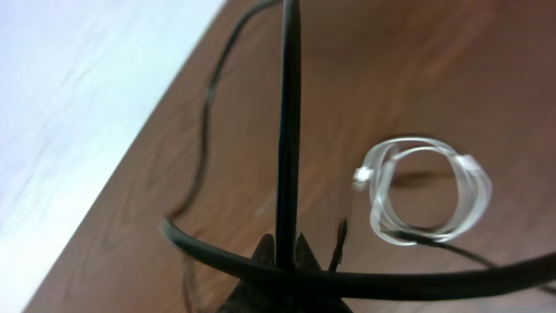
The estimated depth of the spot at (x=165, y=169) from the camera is 52 cm.
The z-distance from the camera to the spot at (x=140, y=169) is 56 cm.
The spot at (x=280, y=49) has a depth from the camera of 42 cm.
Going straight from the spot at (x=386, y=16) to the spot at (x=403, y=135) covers 15 cm.
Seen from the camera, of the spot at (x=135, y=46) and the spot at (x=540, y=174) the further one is the spot at (x=135, y=46).
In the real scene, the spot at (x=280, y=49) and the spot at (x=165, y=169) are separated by 30 cm, point to point.
